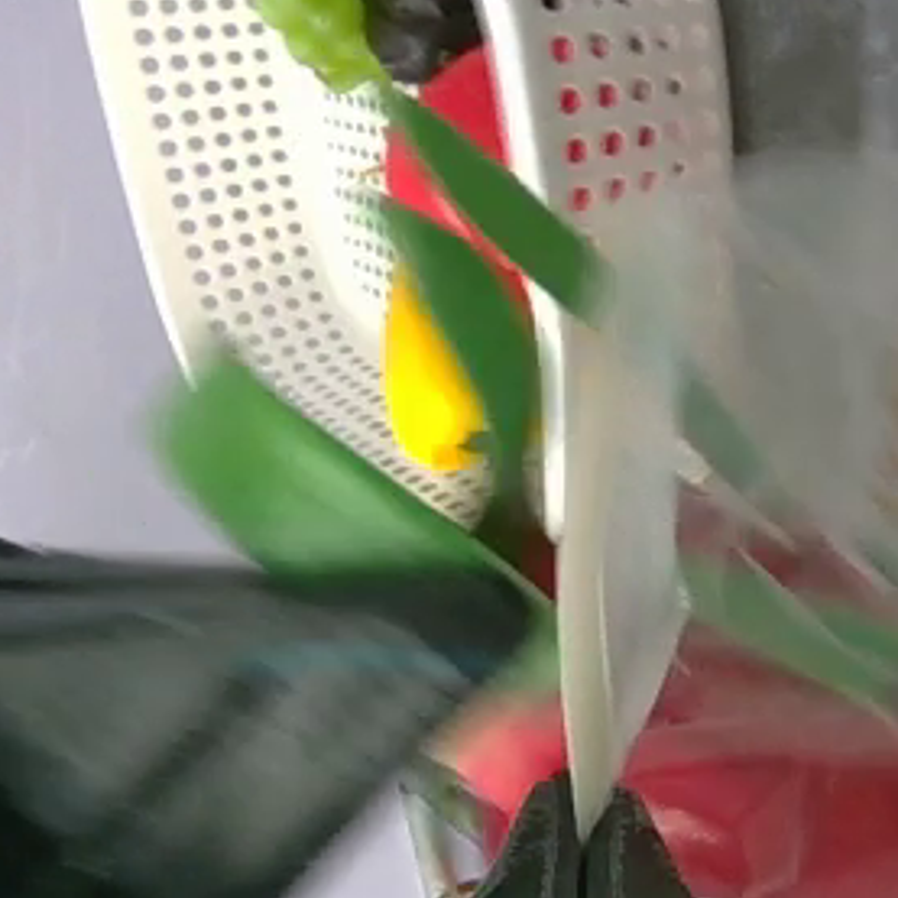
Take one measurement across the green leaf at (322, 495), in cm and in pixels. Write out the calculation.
Real size ~ 1.9 cm
Endpoints: (269, 566), (354, 455)
Apparent size = sqrt((354 - 269)**2 + (566 - 455)**2) = 140 px
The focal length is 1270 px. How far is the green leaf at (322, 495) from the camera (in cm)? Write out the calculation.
Depth = focal length * real size / apparent size = 1270 * 1.9 / 140 = 17.2 cm
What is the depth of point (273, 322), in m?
0.600
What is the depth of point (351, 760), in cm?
16.9
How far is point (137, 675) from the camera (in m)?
0.164
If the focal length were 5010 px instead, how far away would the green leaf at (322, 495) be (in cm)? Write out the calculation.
Depth = focal length * real size / apparent size = 5010 * 1.9 / 140 = 68.0 cm
